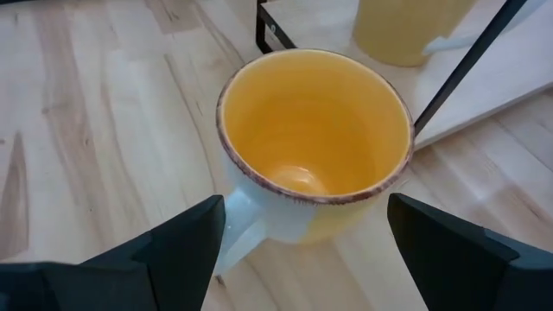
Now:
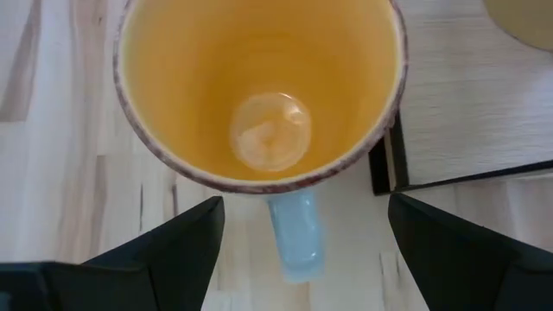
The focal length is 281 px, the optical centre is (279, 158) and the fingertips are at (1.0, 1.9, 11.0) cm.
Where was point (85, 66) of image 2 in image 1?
[82, 181]
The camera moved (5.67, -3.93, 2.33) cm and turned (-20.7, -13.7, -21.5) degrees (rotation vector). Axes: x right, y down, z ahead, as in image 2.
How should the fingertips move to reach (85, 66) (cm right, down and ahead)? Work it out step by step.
Same point in image 1: (82, 181)
Lens distortion: small
Corrected for the turn = (82, 181) rotated by (20.7, 13.7, 21.5) degrees = (181, 23)
Parallax in x = 181 - 85 = 96 px
Pixels from centre = 181 - 279 = -98 px
Depth = (focal length × move right - pixels from centre × move ahead) / parallax = (281 × 5.67 - (-98) × 2.33) / 96 = (1593.27 - (-228.34)) / 96 = 1821.61 / 96 = 19.0 cm
Right of the camera ≈ -13.3 cm
Down from the camera ≈ -6.3 cm
From the fingertips = (right, down, depth) - fingertips = (-13.3, -6.3, 19.0) - (1.0, 1.9, 11.0) = (-14.3, -8.2, 8.0) cm
Between the fingers? no
